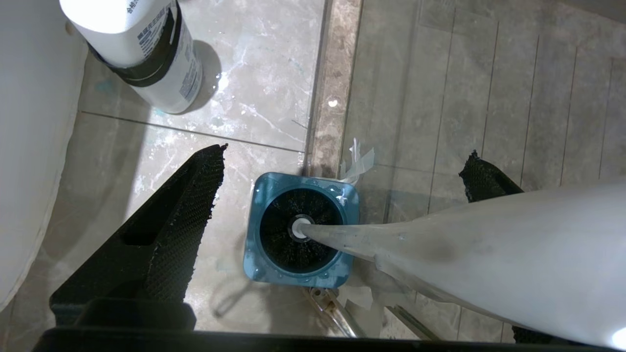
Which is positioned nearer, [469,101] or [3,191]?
[3,191]

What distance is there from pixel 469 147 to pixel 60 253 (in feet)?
1.982

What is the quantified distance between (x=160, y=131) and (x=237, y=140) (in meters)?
0.105

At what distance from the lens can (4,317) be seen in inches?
15.46

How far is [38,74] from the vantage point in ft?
1.210

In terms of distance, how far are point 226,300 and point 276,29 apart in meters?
0.409

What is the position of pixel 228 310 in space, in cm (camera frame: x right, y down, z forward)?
(-12.5, 19.2, 45.0)

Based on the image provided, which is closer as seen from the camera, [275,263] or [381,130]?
[275,263]

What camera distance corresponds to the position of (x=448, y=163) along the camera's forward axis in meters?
0.485

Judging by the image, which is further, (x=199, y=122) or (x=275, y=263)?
(x=199, y=122)

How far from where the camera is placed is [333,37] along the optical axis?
0.450 metres

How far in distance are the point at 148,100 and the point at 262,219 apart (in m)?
0.215

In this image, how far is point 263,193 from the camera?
291 mm

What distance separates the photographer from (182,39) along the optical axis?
31.8cm

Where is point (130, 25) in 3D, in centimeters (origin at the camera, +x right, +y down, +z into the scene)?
(-13.2, -10.9, 22.3)

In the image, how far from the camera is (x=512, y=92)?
0.520 meters

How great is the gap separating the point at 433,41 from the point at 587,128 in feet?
1.025

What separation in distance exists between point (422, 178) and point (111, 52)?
409mm

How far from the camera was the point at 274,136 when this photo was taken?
46.8cm

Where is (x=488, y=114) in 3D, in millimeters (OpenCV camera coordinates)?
(282, -101, 507)

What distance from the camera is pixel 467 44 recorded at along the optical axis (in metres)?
0.513
